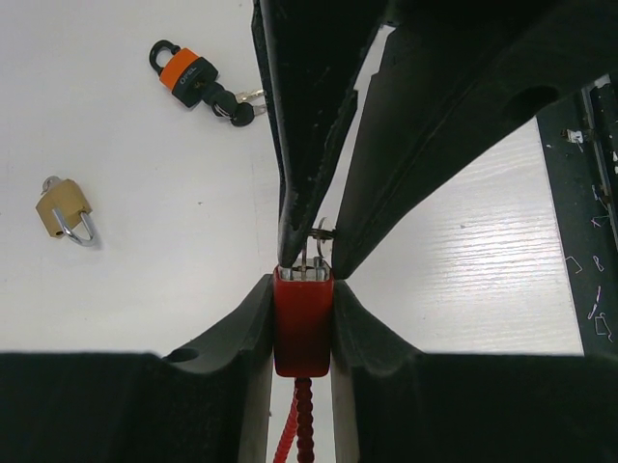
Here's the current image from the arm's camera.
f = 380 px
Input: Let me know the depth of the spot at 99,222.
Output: 379 millimetres from the camera.
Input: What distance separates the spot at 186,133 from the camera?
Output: 368 millimetres or so.
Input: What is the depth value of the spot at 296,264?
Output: The spot at 296,264 sits about 121 millimetres away.
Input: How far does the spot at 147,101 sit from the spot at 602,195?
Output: It's about 421 millimetres.
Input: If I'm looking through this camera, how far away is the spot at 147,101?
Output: I'd say 384 millimetres.
